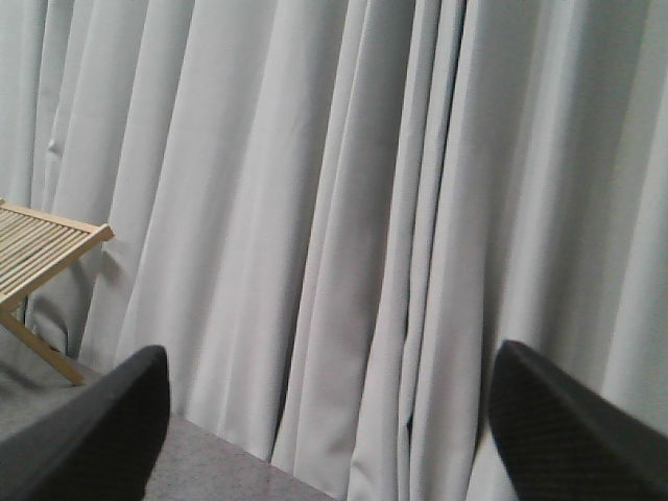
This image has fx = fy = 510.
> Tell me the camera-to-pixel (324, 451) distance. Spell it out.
sixty-six centimetres
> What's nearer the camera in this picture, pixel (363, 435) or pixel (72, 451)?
pixel (72, 451)
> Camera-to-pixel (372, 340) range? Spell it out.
sixty-eight centimetres
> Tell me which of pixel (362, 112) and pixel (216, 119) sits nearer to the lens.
pixel (362, 112)
